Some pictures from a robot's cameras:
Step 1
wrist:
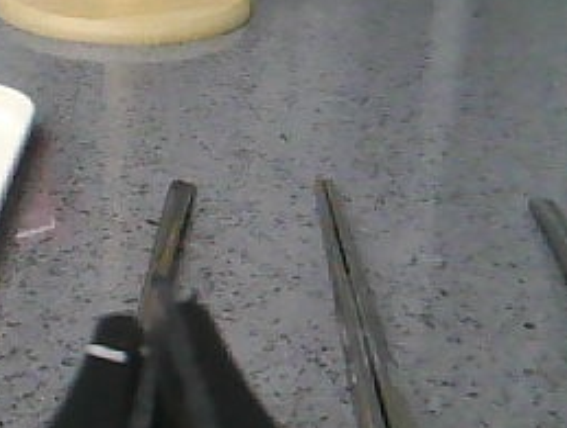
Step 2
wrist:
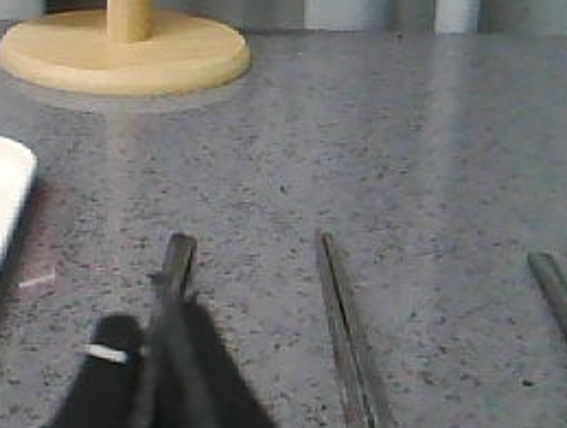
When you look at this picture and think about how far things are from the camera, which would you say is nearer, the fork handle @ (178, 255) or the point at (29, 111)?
The fork handle @ (178, 255)

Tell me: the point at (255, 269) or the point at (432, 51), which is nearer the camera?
The point at (255, 269)

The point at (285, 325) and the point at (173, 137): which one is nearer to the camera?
The point at (285, 325)

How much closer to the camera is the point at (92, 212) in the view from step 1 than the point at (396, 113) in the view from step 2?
18.4 centimetres

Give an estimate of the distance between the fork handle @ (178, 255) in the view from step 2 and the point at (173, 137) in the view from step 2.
13.1 centimetres

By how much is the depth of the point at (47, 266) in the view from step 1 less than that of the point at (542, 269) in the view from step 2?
6.5 centimetres

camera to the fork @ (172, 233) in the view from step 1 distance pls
36.6 centimetres

